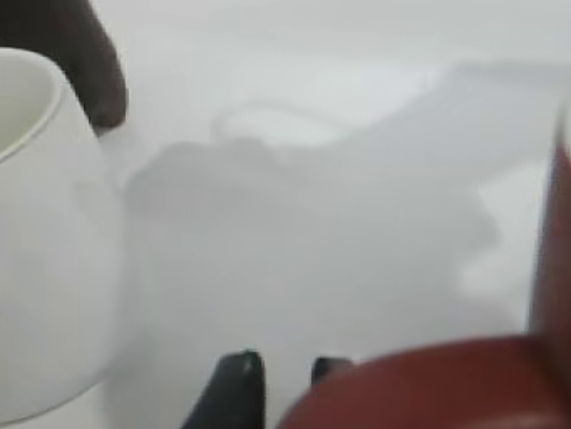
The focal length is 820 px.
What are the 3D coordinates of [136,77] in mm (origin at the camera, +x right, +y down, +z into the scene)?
(-78, -71, 427)

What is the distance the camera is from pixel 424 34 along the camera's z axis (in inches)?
16.52

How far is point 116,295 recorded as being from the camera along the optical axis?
10.49 inches

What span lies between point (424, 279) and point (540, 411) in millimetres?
213

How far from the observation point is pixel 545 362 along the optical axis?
76 millimetres

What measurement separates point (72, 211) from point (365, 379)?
0.600 feet

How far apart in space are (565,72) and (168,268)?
200mm

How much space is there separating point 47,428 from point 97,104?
0.17m

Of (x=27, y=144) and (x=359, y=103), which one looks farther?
(x=359, y=103)

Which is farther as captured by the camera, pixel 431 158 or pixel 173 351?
pixel 431 158

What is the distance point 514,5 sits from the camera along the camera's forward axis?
430 mm

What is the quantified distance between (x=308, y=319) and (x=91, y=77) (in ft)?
0.54

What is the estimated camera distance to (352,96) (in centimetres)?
38.3

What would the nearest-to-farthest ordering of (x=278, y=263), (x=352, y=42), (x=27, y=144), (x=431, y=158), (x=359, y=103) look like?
1. (x=27, y=144)
2. (x=278, y=263)
3. (x=431, y=158)
4. (x=359, y=103)
5. (x=352, y=42)

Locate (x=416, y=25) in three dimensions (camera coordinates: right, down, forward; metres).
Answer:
(0.068, -0.098, 0.429)

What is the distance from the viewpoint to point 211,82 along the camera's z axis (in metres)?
0.41

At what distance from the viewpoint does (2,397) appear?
25.0cm

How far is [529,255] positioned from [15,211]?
16.9 cm

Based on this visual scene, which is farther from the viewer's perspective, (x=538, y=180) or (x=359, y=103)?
(x=359, y=103)

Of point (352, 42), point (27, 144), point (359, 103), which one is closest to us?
point (27, 144)

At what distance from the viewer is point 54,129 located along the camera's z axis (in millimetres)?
236

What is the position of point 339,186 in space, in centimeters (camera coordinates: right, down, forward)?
(2.1, -1.1, 33.0)

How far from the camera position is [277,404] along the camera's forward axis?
249mm
